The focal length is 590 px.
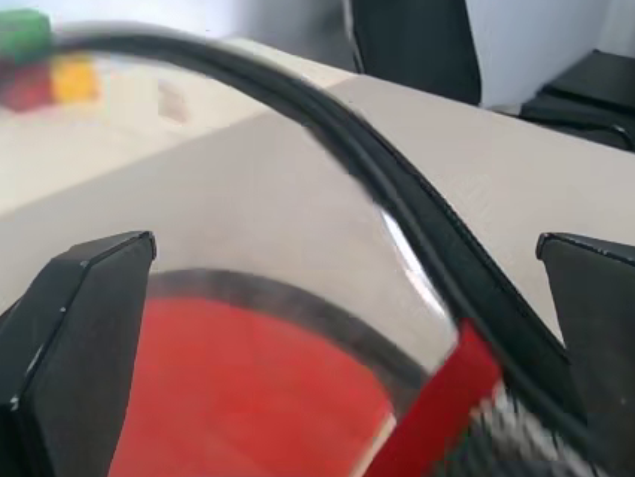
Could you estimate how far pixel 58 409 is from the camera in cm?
6.5

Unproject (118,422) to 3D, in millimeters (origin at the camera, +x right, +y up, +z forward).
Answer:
(-28, -26, 83)

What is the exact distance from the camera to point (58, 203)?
399 mm

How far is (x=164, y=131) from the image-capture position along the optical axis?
1.714ft

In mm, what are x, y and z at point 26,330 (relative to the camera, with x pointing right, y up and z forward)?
(-33, -10, 65)

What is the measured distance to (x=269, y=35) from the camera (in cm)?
86.9

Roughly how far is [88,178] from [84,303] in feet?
1.304

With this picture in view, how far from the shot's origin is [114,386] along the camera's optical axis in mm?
81

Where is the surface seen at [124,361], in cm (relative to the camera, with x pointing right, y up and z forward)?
(-2.8, -1.8, 8.7)

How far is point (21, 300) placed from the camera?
0.069 m

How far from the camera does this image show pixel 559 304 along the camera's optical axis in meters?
0.098

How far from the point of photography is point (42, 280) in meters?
0.073

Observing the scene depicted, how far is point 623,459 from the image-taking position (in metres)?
0.080
